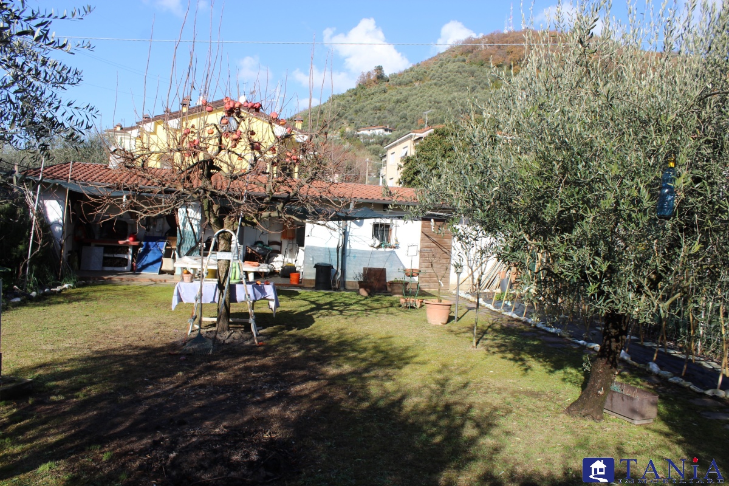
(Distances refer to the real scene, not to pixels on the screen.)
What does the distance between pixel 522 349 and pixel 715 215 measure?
16.5ft

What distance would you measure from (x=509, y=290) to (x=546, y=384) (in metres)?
6.18

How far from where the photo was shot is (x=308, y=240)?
50.5ft

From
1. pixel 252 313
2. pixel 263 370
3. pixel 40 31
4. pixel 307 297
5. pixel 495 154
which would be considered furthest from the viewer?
pixel 307 297

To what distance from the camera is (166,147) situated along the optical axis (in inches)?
315

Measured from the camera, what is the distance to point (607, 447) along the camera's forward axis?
446 centimetres

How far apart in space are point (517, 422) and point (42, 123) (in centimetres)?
495

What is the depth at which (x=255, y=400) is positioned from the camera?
5.14m

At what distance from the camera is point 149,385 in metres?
5.41

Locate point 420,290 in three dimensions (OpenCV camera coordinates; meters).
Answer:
(1.79, 1.51, 16.00)

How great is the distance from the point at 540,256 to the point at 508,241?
1.13 feet

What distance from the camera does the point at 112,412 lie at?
4.56 meters

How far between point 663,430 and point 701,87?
3286 mm

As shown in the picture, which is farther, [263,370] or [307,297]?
[307,297]

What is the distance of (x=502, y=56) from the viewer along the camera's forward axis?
152 ft

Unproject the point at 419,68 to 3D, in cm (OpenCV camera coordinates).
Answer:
(769, -2433, 6962)

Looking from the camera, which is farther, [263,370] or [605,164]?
[263,370]

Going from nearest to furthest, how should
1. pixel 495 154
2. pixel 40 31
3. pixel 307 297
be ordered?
1. pixel 40 31
2. pixel 495 154
3. pixel 307 297

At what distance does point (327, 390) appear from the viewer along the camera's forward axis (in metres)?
5.63

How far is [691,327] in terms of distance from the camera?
6441 mm

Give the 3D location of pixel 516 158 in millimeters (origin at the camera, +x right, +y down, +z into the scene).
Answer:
(1492, -828, 4902)

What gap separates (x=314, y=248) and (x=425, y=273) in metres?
3.69

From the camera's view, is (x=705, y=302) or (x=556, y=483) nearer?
(x=556, y=483)
